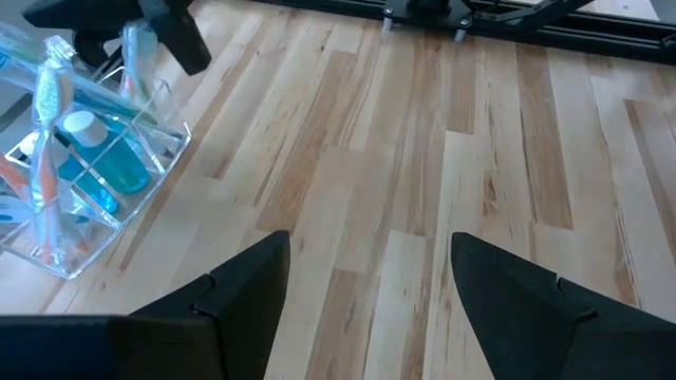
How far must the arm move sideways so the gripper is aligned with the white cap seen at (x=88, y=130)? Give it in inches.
left: 7.9

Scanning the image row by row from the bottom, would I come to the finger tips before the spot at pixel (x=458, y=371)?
no

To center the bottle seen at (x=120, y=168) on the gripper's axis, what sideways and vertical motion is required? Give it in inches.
left: 7.9, then down: 1.0

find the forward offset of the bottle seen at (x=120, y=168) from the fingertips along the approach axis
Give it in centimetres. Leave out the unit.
18.8

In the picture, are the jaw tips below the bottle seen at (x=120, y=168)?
yes

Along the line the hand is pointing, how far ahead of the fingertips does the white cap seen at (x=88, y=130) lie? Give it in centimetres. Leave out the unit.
16.0

